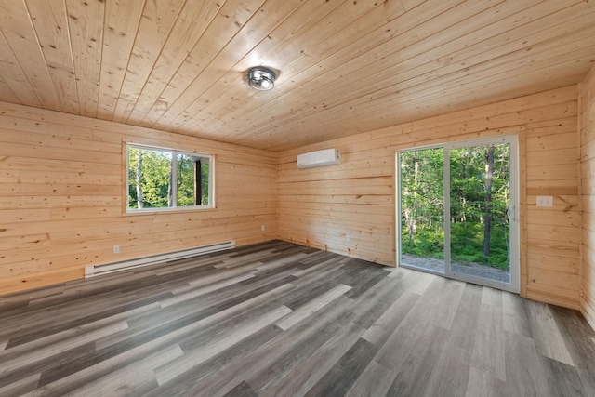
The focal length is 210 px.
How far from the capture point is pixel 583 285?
2146 millimetres

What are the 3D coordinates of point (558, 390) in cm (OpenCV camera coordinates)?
(162, 119, 133)

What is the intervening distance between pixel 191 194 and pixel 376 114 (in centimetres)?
365

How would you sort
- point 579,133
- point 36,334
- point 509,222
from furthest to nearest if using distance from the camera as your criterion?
point 509,222
point 579,133
point 36,334

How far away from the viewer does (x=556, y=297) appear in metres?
2.31

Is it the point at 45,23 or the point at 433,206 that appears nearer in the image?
the point at 45,23

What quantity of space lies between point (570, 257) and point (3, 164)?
6538mm

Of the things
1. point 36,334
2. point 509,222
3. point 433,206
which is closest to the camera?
point 36,334

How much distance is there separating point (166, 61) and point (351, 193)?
329 centimetres

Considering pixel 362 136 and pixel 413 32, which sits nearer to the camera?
pixel 413 32

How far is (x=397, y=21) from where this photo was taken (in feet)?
4.49

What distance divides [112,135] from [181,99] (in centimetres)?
171

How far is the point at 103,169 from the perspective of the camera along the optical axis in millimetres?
3256

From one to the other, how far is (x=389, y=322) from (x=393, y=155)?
2.49 m

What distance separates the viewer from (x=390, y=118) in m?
3.16

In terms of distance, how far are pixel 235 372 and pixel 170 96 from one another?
8.89 feet

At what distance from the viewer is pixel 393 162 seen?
11.5ft

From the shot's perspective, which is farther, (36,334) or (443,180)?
(443,180)

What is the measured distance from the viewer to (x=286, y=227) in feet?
17.6

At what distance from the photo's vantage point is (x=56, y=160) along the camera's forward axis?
2898 millimetres

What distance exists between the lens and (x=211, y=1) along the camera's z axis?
122cm

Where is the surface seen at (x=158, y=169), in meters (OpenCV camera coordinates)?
(-2.53, -0.52, 3.90)

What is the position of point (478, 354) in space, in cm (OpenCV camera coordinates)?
(136, 118, 162)
